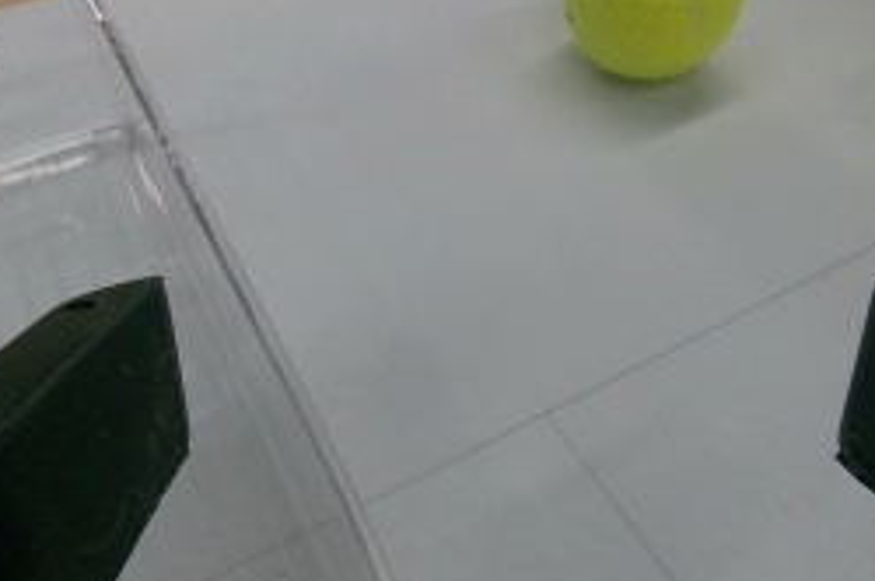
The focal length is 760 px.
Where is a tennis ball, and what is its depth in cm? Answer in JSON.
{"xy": [652, 8], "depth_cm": 25.5}
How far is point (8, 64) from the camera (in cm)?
31.0
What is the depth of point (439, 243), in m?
0.246
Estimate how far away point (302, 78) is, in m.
0.300
